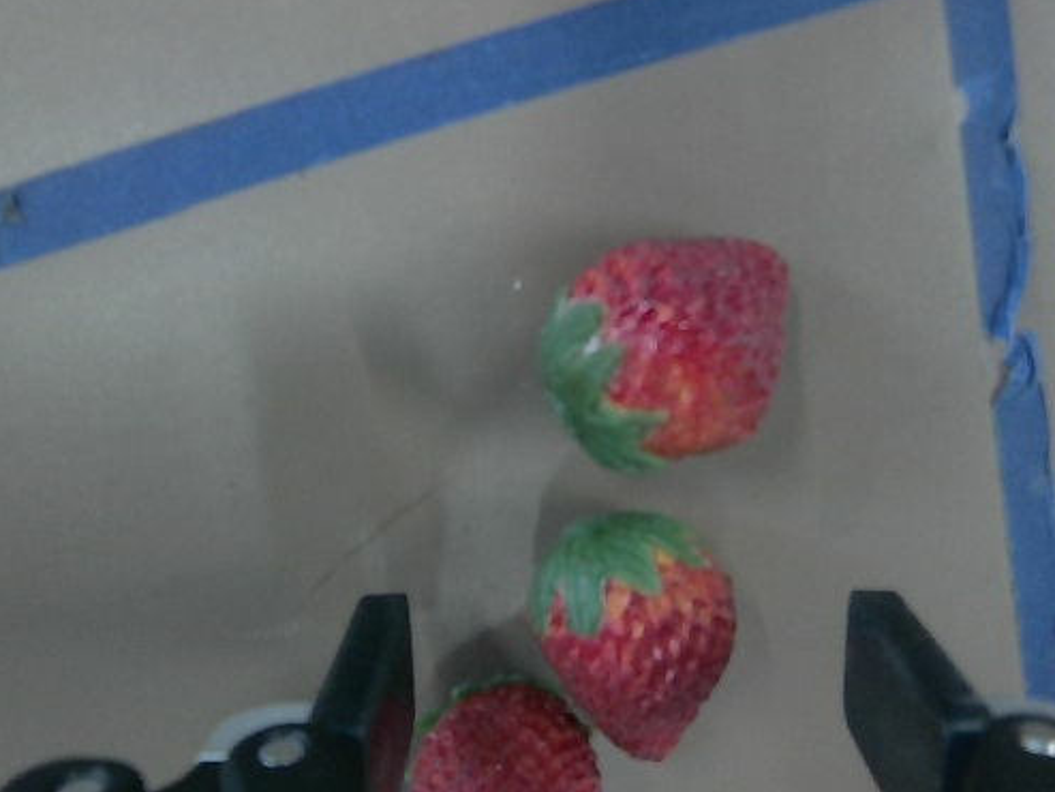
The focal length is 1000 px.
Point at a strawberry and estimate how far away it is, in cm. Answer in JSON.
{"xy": [634, 608], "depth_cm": 14.1}
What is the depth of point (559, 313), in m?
0.135
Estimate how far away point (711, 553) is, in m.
0.153
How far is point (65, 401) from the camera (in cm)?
14.3
